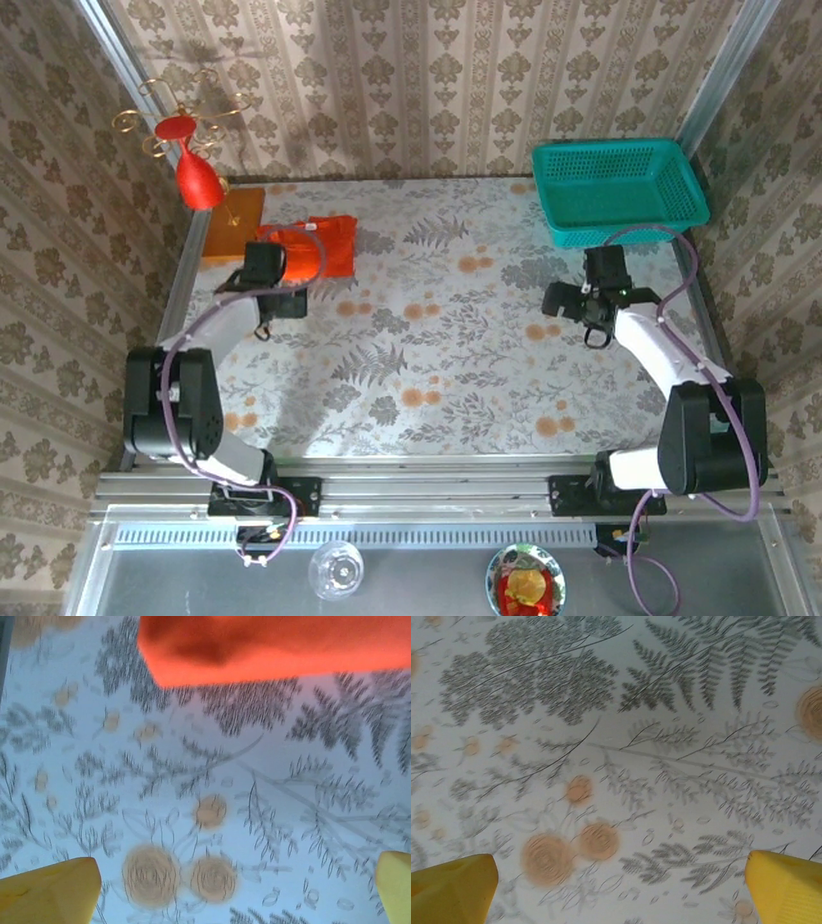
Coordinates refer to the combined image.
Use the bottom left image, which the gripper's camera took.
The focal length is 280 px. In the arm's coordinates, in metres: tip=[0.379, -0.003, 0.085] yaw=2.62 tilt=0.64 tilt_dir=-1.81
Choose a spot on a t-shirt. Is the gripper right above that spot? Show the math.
T-shirt: at (286, 634)
Going straight down, the gripper lands at: (260, 845)
Offset right in the image ≈ 0.020 m
Offset up in the image ≈ 0.104 m
Image right, in the arm's axes = (cos(yaw), sin(yaw)) = (cos(2.62), sin(2.62)) = (-0.867, 0.498)
Image up, in the arm's axes = (-sin(yaw), cos(yaw)) = (-0.498, -0.867)
Move = offset right × image right + offset up × image up = 0.020 × (-0.867, 0.498) + 0.104 × (-0.498, -0.867) = (-0.069, -0.080) m
Goal = tip + move = (0.379, -0.003) + (-0.069, -0.080) = (0.310, -0.083) m
Distance to move = √((-0.069)² + (-0.080)²) = 0.106 m
Lined up (within 0.02 m)? 0.106 ≥ 0.02, so no
